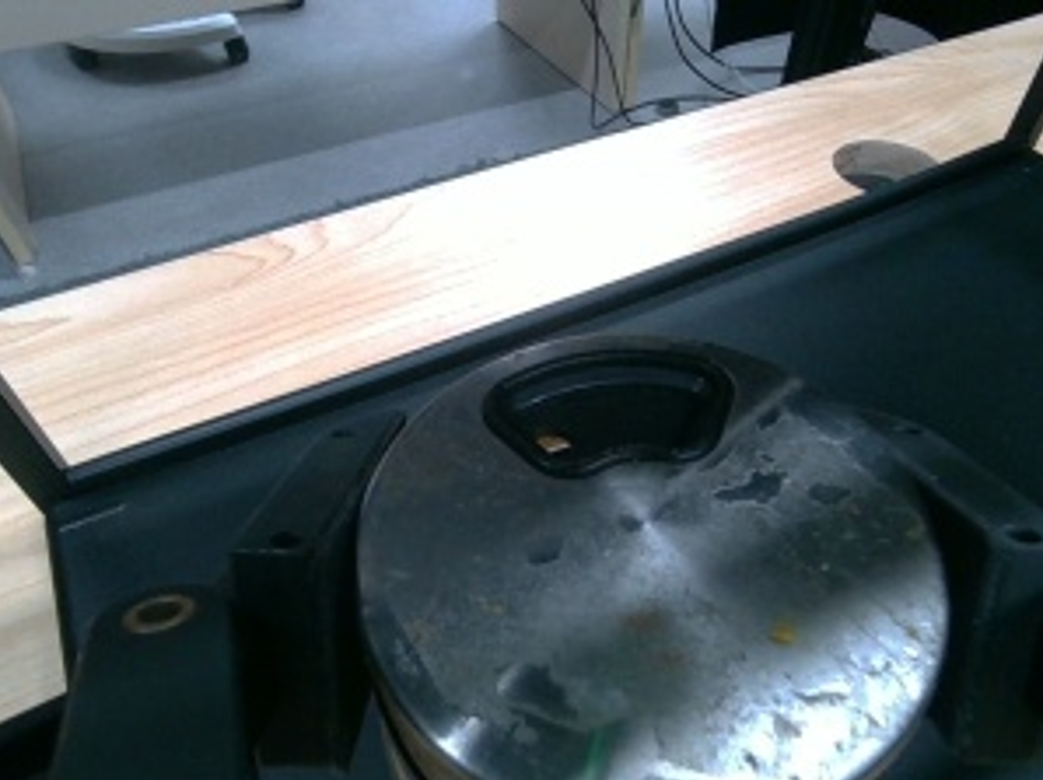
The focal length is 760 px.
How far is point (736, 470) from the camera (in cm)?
8.4
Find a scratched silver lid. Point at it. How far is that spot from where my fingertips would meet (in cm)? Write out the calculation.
Where the fingertips would meet: at (604, 471), depth ~ 11.4 cm
Scratched silver lid: at (656, 617), depth ~ 7.2 cm
Ahead = object depth - fingertip depth = 7.2 - 11.4 = -4.2 cm
Right of the fingertips ~ 0.2 cm
Down from the fingertips ~ 1.1 cm
Total distance = sqrt(ahead**2 + right**2 + down**2) = sqrt((-4.2)**2 + 0.2**2 + 1.1**2) = 4.3 cm
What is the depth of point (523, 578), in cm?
7.6
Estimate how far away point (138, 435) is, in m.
0.28
